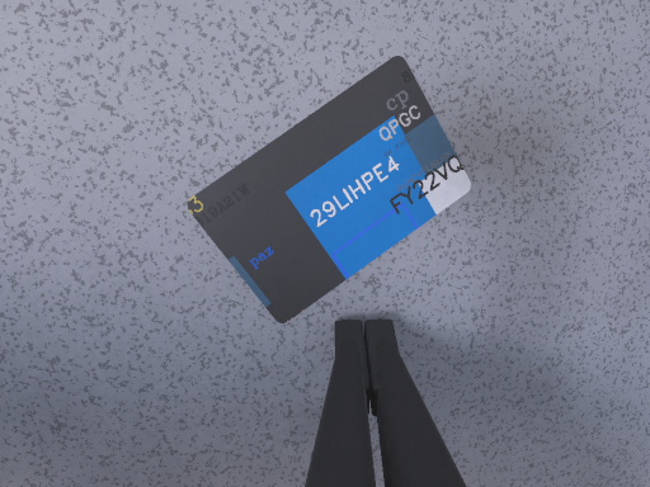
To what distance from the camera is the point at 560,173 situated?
15.9cm

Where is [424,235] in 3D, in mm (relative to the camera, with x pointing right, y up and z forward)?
(37, 3, 153)

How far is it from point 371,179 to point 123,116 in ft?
0.262

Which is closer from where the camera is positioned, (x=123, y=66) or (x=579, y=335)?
(x=123, y=66)

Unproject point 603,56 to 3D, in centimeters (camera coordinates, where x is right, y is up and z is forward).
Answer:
(10.1, 6.8, 15.2)

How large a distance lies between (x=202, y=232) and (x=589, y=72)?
0.491 ft

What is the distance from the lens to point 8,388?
13.5 centimetres

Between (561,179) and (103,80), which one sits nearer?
(103,80)

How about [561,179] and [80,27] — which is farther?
[561,179]

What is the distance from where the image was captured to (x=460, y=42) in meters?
0.140

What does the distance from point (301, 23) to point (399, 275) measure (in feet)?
0.298

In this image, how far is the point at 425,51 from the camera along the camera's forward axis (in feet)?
0.454

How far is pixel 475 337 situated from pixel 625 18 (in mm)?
130

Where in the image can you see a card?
(333, 192)

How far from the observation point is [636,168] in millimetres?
165

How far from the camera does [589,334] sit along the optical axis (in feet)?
0.585

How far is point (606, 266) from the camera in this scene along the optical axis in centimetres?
17.2

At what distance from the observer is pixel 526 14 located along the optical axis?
14.3cm
